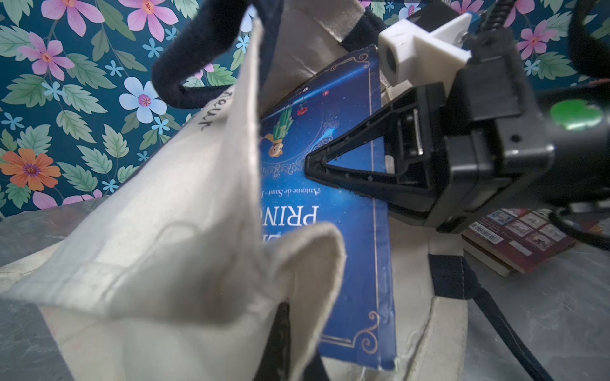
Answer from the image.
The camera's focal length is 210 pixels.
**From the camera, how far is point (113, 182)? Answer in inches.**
19.7 inches

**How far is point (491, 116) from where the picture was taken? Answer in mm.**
87 millimeters

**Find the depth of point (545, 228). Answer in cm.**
29.4 centimeters

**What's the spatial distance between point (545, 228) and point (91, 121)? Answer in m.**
0.803 meters

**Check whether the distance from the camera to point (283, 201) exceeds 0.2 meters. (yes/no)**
No

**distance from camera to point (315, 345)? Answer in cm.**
6.6 centimeters

